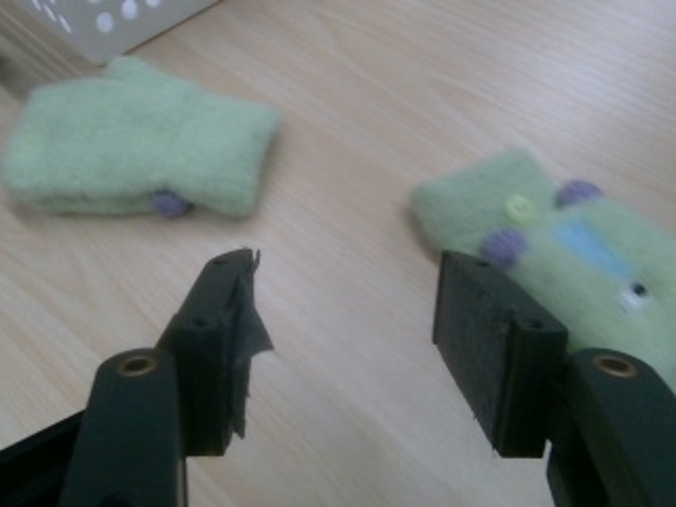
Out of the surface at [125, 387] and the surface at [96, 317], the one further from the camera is the surface at [96, 317].
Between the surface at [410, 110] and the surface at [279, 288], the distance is 0.117 m.
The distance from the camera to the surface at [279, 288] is 0.177 m.
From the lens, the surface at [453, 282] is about 0.099 m away.
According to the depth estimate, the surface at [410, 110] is 0.232 m from the camera.
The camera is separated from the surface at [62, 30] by 0.234 m.
